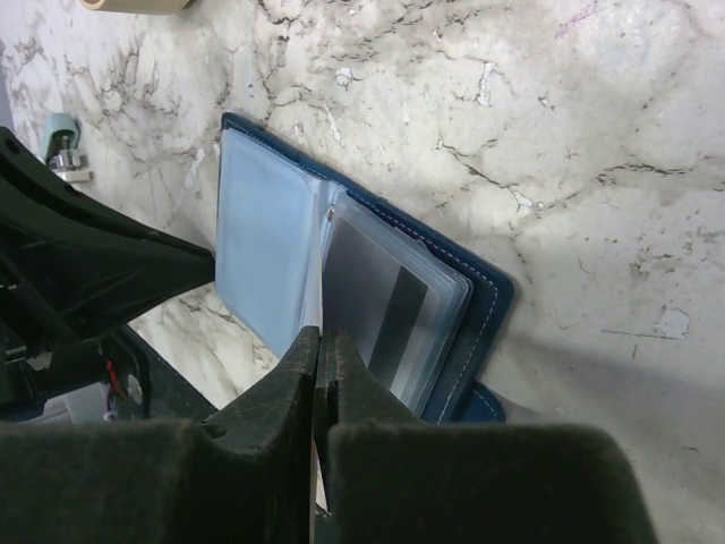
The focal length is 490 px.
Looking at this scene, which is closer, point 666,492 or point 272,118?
point 666,492

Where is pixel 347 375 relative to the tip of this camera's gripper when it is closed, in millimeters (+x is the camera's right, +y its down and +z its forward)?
(8, 2, -49)

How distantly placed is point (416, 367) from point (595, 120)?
9.2 cm

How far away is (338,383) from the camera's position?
0.096 meters

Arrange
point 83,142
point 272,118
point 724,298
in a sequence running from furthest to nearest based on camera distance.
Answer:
point 83,142
point 272,118
point 724,298

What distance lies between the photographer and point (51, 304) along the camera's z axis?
0.739 feet

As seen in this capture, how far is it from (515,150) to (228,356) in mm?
222

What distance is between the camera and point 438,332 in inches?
6.16

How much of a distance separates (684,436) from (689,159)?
0.224 ft

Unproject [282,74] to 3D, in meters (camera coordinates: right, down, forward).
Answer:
(-0.033, -0.081, 0.201)

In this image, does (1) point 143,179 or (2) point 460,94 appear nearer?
(2) point 460,94

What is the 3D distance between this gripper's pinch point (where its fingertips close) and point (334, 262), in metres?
0.046

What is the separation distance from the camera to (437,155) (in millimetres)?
157

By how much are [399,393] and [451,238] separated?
5.9 cm

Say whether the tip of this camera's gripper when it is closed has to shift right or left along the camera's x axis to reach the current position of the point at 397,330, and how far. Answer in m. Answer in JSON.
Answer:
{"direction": "right", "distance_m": 0.023}

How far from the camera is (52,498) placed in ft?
0.097

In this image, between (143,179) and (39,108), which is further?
(39,108)

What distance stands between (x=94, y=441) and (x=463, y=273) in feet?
0.434

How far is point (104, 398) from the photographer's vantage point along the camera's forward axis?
547mm

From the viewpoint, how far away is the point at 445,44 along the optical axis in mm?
146

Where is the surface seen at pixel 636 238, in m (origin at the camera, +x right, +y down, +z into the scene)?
(0.067, -0.008, 0.122)

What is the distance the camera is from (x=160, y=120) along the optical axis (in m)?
0.292

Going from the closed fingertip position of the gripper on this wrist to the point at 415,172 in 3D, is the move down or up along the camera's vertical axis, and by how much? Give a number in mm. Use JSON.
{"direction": "up", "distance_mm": 52}

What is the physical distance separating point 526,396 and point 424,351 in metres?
0.034

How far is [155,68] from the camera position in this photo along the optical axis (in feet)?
0.915

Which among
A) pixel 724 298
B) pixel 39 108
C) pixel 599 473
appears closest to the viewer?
pixel 599 473

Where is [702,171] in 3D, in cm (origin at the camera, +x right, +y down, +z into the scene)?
(7.5, -2.2, 10.9)
